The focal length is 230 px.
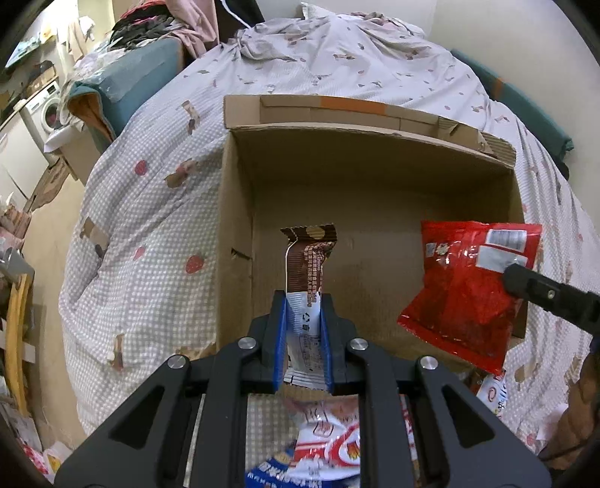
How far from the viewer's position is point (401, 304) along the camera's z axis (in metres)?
0.225

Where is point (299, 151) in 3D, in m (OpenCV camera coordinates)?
(-0.001, -0.072, 0.178)

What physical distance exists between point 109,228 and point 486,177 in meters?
0.486

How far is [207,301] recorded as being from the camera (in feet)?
0.733

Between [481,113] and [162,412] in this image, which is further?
[481,113]

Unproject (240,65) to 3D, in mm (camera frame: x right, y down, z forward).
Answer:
(-203, -582, 588)

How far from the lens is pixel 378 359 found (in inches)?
2.72

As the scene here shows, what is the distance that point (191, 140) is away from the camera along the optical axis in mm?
318

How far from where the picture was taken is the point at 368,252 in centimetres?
23.7

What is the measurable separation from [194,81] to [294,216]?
0.439m

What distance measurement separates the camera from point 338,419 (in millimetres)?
125

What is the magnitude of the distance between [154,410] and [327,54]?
3.158ft

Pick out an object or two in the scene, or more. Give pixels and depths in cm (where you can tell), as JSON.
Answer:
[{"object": "checked quilt", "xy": [149, 233], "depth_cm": 26.1}, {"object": "brown bar", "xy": [308, 263], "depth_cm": 11.3}, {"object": "box", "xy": [239, 210]}]

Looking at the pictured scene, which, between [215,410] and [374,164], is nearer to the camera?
[215,410]

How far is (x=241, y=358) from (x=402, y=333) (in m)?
0.198

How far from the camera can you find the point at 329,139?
0.160 meters

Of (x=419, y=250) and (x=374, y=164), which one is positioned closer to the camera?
(x=374, y=164)

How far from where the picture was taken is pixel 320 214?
9.57 inches
